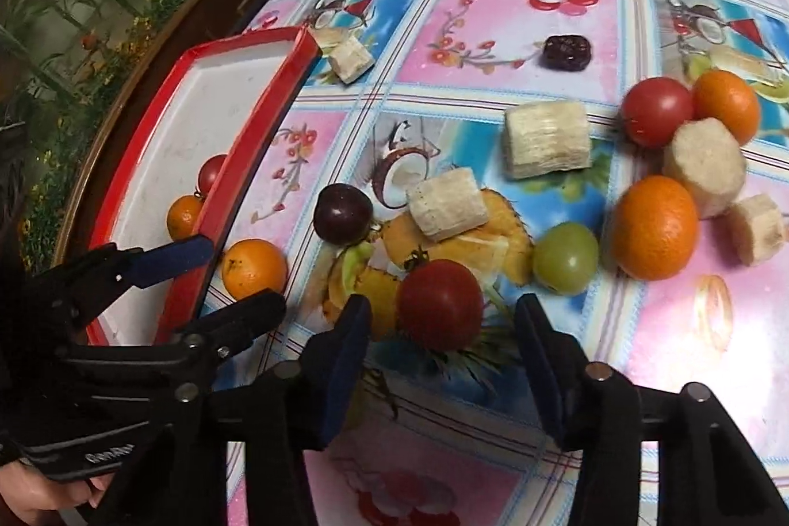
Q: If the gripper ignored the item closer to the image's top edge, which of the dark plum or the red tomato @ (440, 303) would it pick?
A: The red tomato
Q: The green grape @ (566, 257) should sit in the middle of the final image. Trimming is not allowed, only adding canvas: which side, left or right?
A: Right
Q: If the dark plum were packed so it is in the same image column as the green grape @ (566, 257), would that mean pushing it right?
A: Yes
